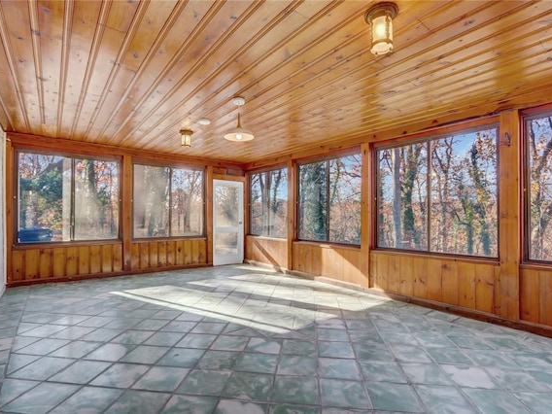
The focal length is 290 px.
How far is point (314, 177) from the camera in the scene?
18.8ft

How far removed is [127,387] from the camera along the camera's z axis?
2061mm

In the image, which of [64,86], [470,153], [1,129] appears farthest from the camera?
[1,129]

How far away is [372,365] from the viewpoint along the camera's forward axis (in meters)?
2.34

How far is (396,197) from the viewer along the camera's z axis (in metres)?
4.36

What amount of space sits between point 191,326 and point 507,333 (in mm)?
3318

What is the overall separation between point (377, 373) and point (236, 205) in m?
5.47

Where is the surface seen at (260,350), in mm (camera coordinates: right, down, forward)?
(-133, 1283, 2615)

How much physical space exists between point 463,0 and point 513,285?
2.92m

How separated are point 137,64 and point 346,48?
5.69 ft

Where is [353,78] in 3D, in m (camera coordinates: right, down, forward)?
(0.72, -1.20, 2.70)

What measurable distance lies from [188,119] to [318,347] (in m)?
3.14

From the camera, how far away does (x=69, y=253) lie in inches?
207

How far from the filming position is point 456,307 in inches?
141

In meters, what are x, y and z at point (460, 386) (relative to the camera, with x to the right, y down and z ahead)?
(1.32, 1.28, 2.05)

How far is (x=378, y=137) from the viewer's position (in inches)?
176

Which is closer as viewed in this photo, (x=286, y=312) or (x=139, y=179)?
(x=286, y=312)

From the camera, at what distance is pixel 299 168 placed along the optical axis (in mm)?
6025

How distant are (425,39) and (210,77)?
5.86 feet

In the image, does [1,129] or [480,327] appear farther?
[1,129]

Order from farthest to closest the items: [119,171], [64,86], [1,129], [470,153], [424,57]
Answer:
[119,171]
[1,129]
[470,153]
[64,86]
[424,57]

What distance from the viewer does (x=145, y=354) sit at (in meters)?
2.55

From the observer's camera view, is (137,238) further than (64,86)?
Yes
